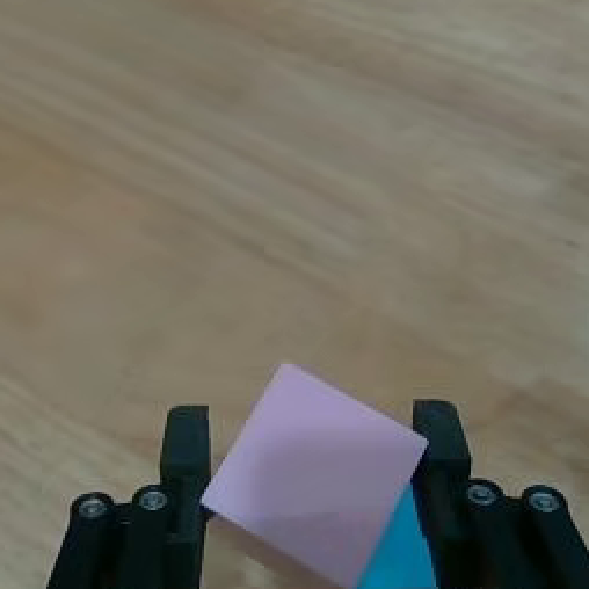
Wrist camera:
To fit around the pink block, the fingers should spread 2.9 centimeters.
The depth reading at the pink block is 15.8 centimeters.
